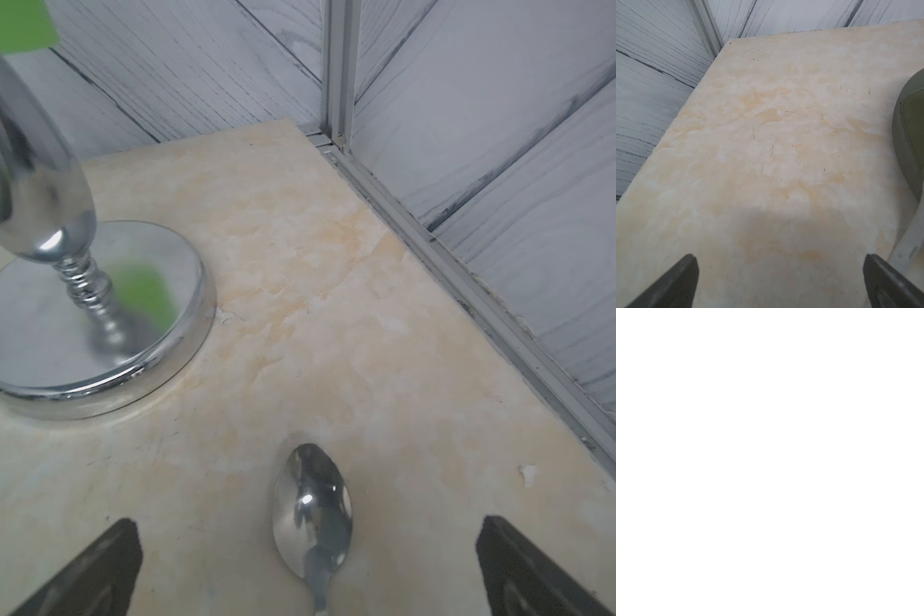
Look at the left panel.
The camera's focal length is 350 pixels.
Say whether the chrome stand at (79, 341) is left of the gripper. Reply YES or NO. YES
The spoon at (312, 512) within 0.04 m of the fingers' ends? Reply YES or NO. NO
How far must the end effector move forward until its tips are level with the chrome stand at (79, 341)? Approximately 0.106 m
